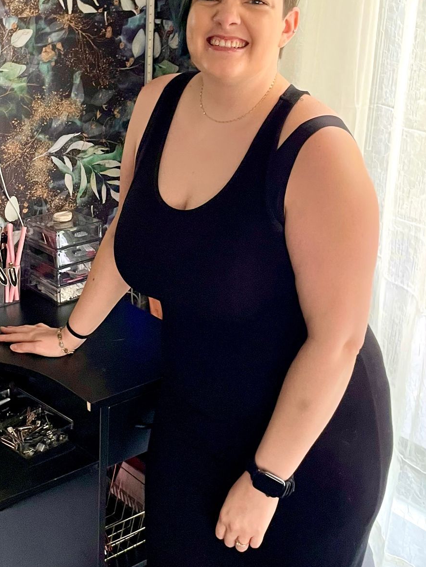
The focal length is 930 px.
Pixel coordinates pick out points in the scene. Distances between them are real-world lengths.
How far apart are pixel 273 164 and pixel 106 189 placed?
3.20ft

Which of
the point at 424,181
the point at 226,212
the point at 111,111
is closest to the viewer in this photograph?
the point at 226,212

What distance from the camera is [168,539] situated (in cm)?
169

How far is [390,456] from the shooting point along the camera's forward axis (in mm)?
1661

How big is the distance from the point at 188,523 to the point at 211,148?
0.66 meters

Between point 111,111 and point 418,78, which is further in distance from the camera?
point 111,111

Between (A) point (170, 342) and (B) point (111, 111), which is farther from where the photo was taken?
(B) point (111, 111)

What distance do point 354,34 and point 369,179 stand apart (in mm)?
463

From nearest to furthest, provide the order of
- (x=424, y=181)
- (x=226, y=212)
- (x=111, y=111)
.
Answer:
(x=226, y=212) < (x=424, y=181) < (x=111, y=111)

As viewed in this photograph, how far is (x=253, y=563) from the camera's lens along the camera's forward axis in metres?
1.64

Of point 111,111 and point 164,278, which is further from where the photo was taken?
point 111,111

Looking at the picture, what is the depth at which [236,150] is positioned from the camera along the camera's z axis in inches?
58.6

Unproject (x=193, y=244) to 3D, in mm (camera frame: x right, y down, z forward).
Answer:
(-32, -62, 1482)

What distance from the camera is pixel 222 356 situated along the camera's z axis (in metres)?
1.53

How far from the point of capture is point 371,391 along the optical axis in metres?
1.59

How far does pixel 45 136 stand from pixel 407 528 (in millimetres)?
1142

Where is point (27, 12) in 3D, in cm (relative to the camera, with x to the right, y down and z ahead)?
(-40, -59, 198)

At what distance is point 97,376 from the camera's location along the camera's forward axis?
1.79 m

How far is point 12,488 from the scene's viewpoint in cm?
163

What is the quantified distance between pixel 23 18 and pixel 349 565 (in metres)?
1.28

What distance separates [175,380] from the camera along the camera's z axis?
1623 mm

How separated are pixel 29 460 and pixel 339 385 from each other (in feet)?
2.01

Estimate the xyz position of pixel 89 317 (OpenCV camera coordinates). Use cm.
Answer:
(-25, 7, 185)
